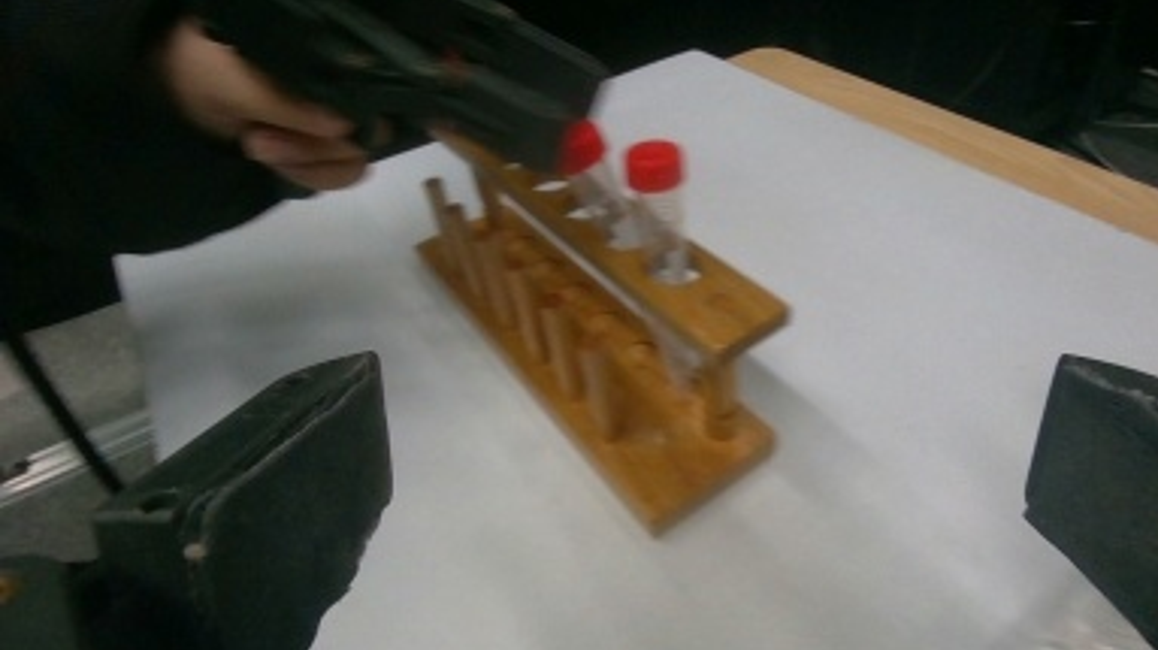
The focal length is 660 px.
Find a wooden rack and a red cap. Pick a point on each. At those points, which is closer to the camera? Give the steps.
Wooden rack: at (557, 331), depth ≈ 26.9 cm
Red cap: at (657, 176), depth ≈ 22.0 cm
Depths: 22.0 < 26.9
Closer: red cap
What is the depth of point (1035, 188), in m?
0.455
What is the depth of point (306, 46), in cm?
19.3
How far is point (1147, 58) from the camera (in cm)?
170.9
